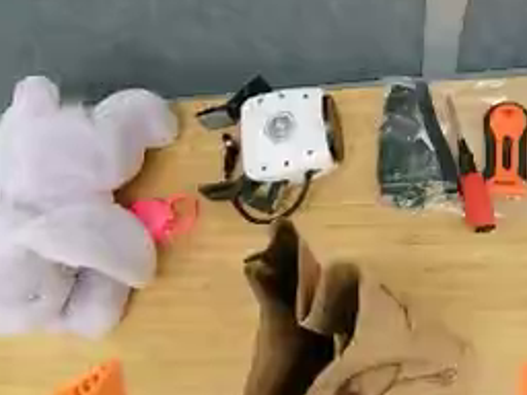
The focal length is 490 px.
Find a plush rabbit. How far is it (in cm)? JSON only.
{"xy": [50, 256], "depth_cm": 43.9}
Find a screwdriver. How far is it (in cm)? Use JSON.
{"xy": [480, 219], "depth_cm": 52.0}
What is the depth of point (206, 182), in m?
0.605
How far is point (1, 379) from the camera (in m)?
0.596
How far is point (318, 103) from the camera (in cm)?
54.0
